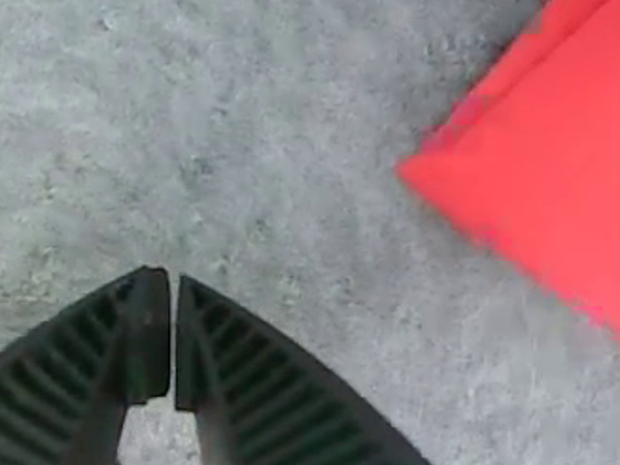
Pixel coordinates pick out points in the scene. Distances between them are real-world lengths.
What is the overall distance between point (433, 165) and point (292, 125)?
37mm

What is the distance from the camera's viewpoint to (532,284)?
0.255 meters

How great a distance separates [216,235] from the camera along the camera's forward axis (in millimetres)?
236

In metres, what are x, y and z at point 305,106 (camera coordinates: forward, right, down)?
(0.223, -0.001, -0.033)

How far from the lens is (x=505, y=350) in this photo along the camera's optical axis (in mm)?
263

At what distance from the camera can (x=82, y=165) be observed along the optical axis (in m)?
0.222

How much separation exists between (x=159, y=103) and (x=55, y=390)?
0.126 metres

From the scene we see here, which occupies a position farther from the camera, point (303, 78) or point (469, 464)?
point (469, 464)

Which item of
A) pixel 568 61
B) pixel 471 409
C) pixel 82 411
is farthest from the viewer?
pixel 471 409

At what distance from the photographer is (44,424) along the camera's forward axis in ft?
0.320

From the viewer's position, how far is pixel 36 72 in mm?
210

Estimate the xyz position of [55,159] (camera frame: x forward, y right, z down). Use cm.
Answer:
(22.0, -6.7, -1.9)

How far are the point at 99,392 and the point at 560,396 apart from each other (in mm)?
195

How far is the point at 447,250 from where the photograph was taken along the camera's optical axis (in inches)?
9.68

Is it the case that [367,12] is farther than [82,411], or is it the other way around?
[367,12]

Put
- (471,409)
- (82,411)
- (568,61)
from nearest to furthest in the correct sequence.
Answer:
(82,411)
(568,61)
(471,409)

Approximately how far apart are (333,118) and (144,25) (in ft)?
0.180

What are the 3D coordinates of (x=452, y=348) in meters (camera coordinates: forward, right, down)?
(0.260, 0.041, 0.033)

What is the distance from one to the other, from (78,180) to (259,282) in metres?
0.058

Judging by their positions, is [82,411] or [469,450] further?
[469,450]

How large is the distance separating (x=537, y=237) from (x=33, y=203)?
13.0cm

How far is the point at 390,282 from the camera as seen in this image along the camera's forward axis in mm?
248

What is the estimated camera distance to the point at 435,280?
0.819ft
